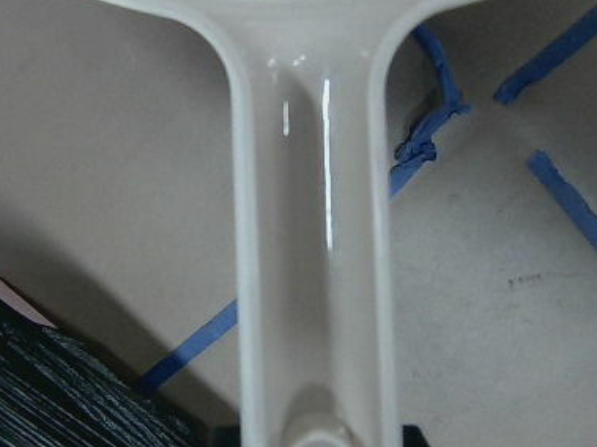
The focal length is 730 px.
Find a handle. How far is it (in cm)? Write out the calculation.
Position in the image: (307, 90)
Opposite edges: (239, 306), (390, 302)
Apparent span = sqrt((390 - 239)^2 + (306 - 302)^2) = 151 px
Actual span ≈ 3.1 cm
Distance from the camera = focal length * actual span / apparent span = 730 * 3.1 / 151 = 15.0 cm
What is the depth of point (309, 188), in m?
0.156
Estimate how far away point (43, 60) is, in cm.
33.1
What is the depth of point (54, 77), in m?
0.333
